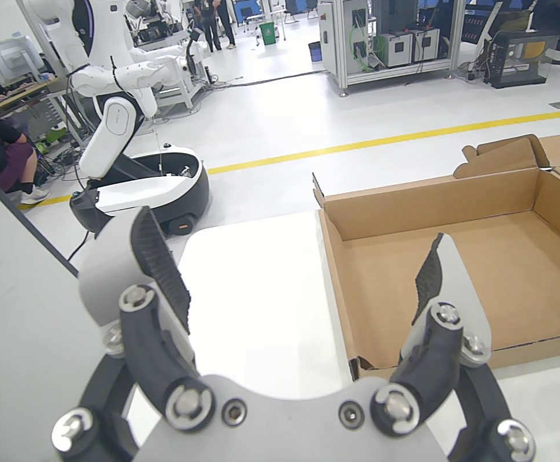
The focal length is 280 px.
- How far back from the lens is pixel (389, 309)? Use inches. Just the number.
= 12.5
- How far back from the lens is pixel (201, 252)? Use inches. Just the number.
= 18.2
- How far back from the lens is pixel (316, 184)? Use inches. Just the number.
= 16.7
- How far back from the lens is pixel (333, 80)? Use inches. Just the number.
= 128.7
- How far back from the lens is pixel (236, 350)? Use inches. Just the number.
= 12.9
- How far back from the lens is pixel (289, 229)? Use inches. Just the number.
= 18.3
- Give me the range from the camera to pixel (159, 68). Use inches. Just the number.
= 40.2
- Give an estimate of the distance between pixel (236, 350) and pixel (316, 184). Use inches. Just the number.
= 10.1
